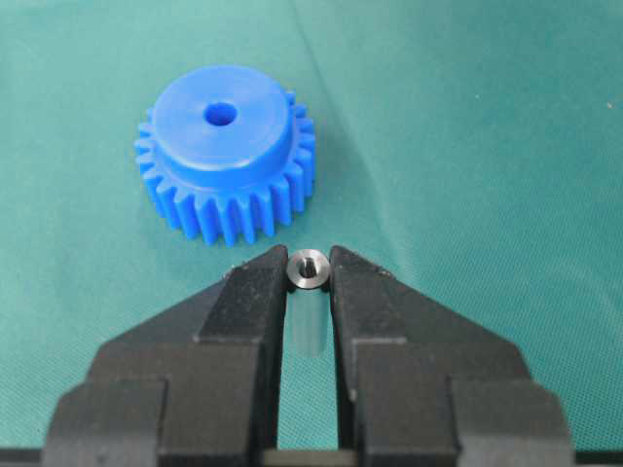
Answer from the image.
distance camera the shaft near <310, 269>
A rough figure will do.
around 14 centimeters
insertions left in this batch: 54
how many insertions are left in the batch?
54 insertions
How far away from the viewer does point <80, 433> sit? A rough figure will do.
around 8 centimeters
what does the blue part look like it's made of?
Plastic, by the look
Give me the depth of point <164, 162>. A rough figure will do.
around 27 centimeters
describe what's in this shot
Dark gripper fingers are around a small upright silver cylinder on a green surface, with a blue toothed gear just behind it.
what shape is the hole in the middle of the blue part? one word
Round
